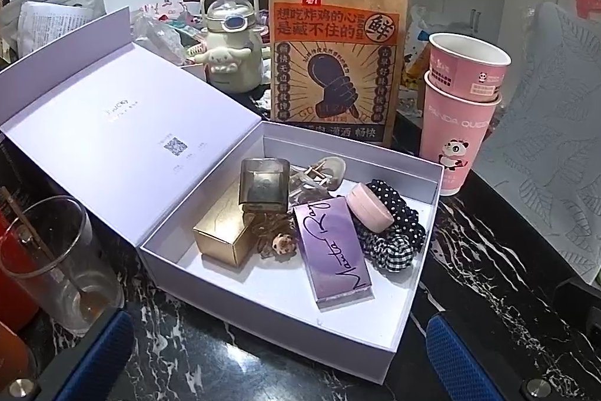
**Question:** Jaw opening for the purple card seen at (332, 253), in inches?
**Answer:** 2.0

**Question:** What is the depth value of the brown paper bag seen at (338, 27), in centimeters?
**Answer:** 35.0

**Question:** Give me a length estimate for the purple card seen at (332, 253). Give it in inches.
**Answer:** 3.5

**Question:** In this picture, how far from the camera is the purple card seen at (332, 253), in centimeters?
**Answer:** 31.1

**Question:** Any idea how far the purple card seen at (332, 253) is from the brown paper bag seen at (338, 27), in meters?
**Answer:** 0.237

